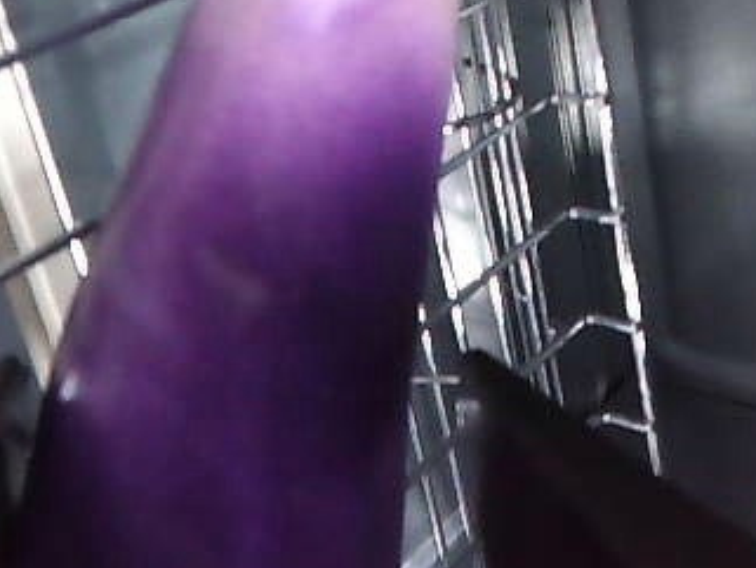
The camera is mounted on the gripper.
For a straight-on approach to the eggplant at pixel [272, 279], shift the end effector 2 millimetres right and 21 millimetres up.
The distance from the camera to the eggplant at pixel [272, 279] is 105 millimetres.
